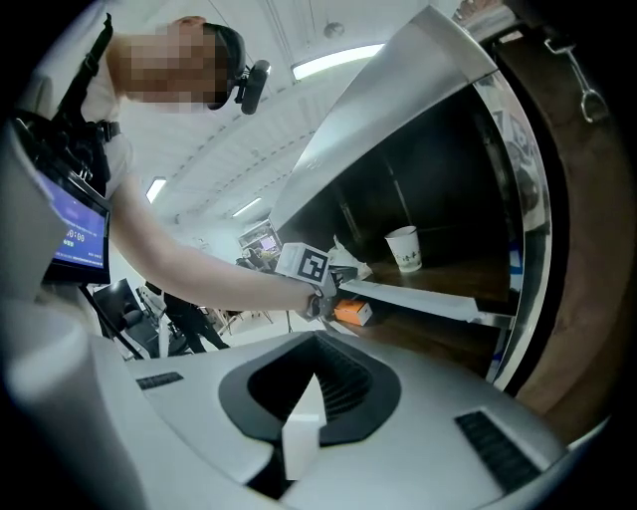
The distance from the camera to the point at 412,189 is 0.5 meters.
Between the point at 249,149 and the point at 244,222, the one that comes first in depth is the point at 249,149.
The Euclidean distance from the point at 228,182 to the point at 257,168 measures 0.7 meters.
